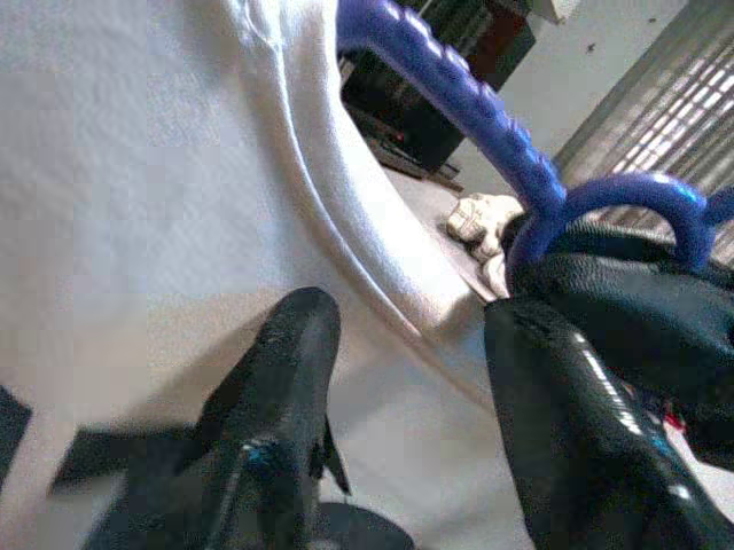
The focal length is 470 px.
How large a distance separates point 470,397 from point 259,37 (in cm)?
9.2

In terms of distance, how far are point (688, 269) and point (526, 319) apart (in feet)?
0.14

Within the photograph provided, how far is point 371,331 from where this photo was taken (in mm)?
112

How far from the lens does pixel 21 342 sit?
0.327 feet

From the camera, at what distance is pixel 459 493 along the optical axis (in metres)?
0.14

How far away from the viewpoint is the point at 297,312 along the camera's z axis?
0.297 feet

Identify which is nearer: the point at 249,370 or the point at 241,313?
the point at 249,370

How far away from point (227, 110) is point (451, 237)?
0.81m

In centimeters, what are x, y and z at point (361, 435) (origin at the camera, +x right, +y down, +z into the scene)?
(-0.2, 4.2, 12.2)

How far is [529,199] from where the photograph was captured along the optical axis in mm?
94

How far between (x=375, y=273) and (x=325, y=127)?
3.2cm

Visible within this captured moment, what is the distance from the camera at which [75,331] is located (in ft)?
0.33

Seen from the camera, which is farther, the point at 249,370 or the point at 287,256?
the point at 287,256

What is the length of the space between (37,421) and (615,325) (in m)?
0.13

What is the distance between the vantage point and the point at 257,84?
0.266ft

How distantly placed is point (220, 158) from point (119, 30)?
0.03 m

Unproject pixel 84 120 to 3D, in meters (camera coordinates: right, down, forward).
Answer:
(-0.050, -0.027, 0.082)

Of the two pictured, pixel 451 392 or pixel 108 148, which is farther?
pixel 451 392

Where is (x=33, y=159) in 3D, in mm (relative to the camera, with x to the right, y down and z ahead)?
(-60, -20, 83)

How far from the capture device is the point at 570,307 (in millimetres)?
96

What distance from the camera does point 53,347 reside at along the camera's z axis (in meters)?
0.10
